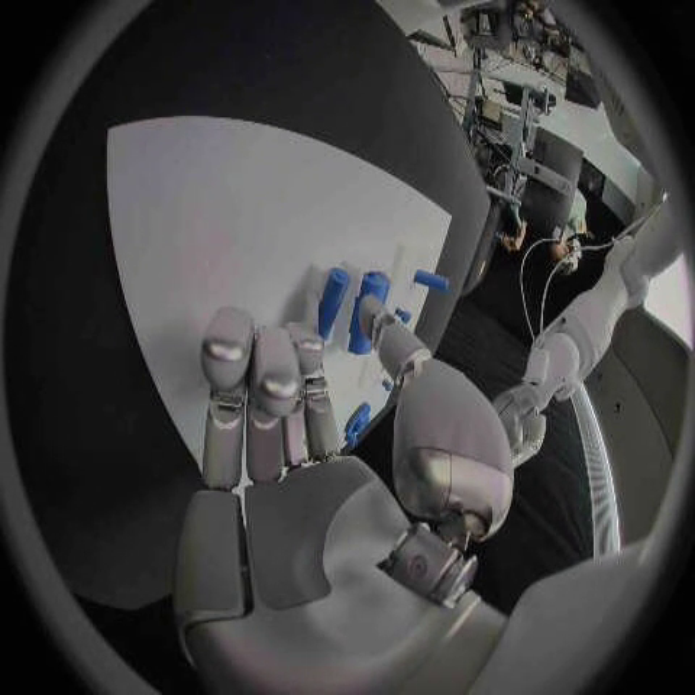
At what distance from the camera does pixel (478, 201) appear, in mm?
I'd say 356 mm.
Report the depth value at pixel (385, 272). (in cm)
Pixel (385, 272) sits about 19.2 cm away.
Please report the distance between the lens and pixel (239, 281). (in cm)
The depth is 9.5 cm.
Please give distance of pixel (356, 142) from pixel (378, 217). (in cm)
Straight line: 5.5 cm.
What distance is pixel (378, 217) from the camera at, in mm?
Roughly 148 mm.
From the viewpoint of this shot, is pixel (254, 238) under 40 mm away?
No
